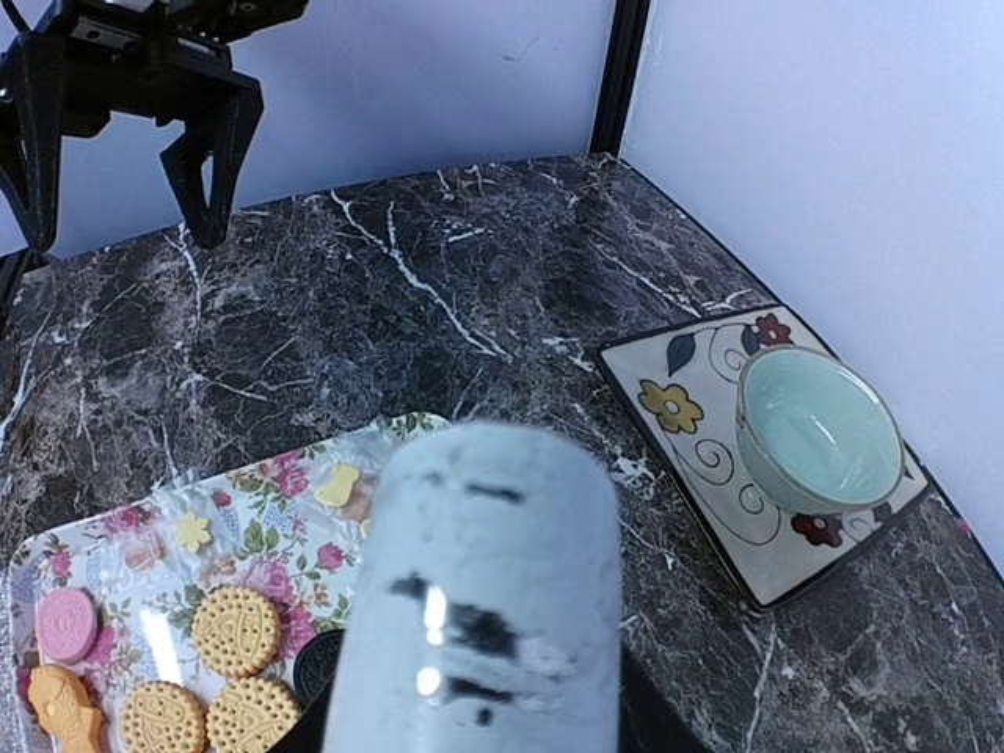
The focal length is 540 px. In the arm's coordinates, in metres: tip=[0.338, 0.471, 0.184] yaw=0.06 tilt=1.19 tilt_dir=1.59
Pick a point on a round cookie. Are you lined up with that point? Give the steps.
Round cookie: at (236, 626)
Going straight down, the gripper lands at: (489, 650)
Gap right in the picture ≈ -0.110 m
Gap up in the picture ≈ 0.037 m
Picture right, in the arm's axes = (cos(yaw), sin(yaw)) = (cos(0.06), sin(0.06)) = (0.998, 0.060)
Picture up, in the arm's axes = (-sin(yaw), cos(yaw)) = (-0.060, 0.998)
Move = gap right × picture right + gap up × picture up = -0.110 × (0.998, 0.060) + 0.037 × (-0.060, 0.998) = (-0.112, 0.030) m
Target = tip + move = (0.338, 0.471) + (-0.112, 0.030) = (0.226, 0.501) m
Length of the move = √((-0.112)² + 0.030²) = 0.116 m
Lined up (within 0.02 m)? 0.116 ≥ 0.02, so no
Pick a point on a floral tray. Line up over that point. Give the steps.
Floral tray: at (284, 545)
Going straight down, the gripper lands at: (489, 650)
Gap right in the picture ≈ -0.096 m
Gap up in the picture ≈ 0.090 m
Picture right, in the arm's axes = (cos(yaw), sin(yaw)) = (cos(0.06), sin(0.06)) = (0.998, 0.060)
Picture up, in the arm's axes = (-sin(yaw), cos(yaw)) = (-0.060, 0.998)
Move = gap right × picture right + gap up × picture up = -0.096 × (0.998, 0.060) + 0.090 × (-0.060, 0.998) = (-0.101, 0.084) m
Target = tip + move = (0.338, 0.471) + (-0.101, 0.084) = (0.237, 0.555) m
Length of the move = √((-0.101)² + 0.084²) = 0.131 m
Lined up already (within 0.02 m)? 0.131 ≥ 0.02, so no
